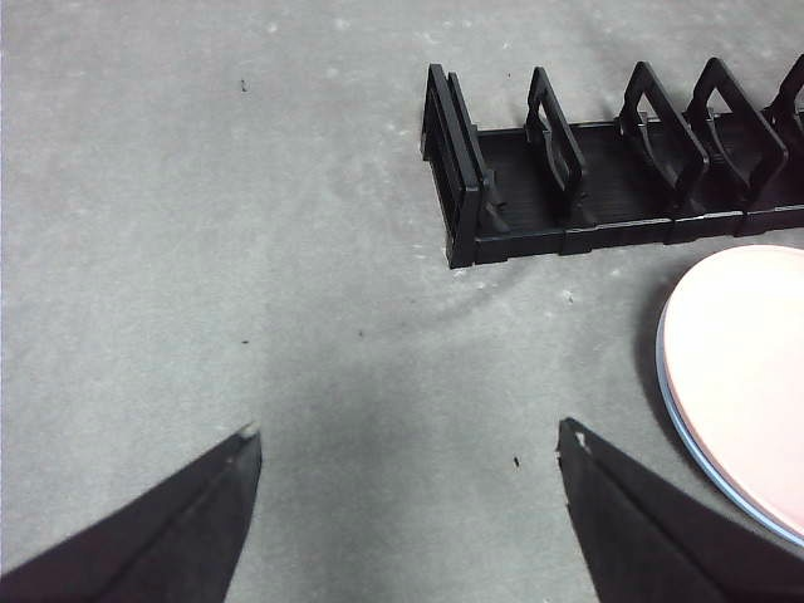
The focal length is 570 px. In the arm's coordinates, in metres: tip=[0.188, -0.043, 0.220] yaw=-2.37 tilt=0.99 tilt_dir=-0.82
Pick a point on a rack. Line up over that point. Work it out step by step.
Rack: pixel (550, 185)
Where the gripper would land: (399, 600)
Error right in the picture ≈ 0.109 m
Error up in the picture ≈ 0.274 m
Picture right, in the arm's axes = (cos(yaw), sin(yaw)) = (cos(-2.37), sin(-2.37)) = (-0.717, -0.697)
Picture up, in the arm's axes = (-sin(yaw), cos(yaw)) = (0.697, -0.717)
Move = error right × picture right + error up × picture up = 0.109 × (-0.717, -0.697) + 0.274 × (0.697, -0.717) = (0.113, -0.272) m
Target = tip + move = (0.188, -0.043) + (0.113, -0.272) = (0.301, -0.315) m
Length of the move = √(0.113² + (-0.272)²) = 0.295 m
Lined up already (within 0.02 m)? 0.295 ≥ 0.02, so no
